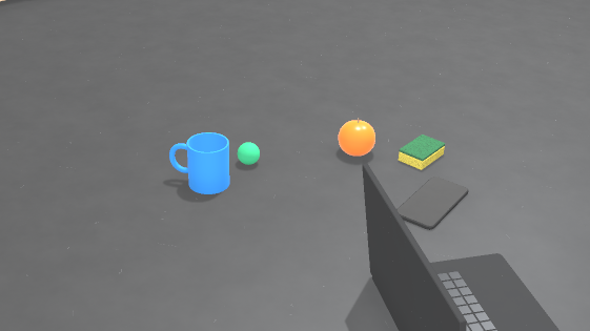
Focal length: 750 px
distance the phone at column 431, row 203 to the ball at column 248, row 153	1 ft
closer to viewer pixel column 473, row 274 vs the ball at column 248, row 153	Pixel column 473, row 274
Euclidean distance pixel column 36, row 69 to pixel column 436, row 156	3 ft
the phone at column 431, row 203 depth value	4 ft
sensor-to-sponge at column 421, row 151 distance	5 ft
